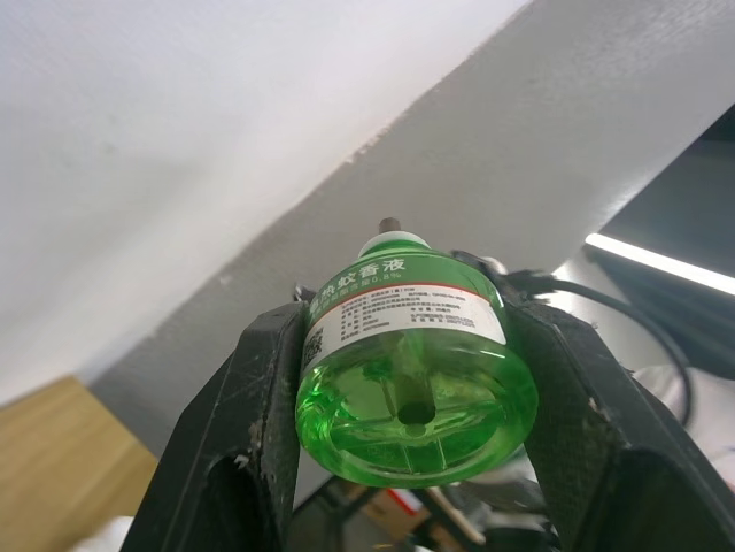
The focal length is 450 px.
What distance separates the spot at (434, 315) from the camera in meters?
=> ~0.07 m
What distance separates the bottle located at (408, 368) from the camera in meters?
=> ~0.07 m
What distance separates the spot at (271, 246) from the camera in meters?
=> ~0.67 m
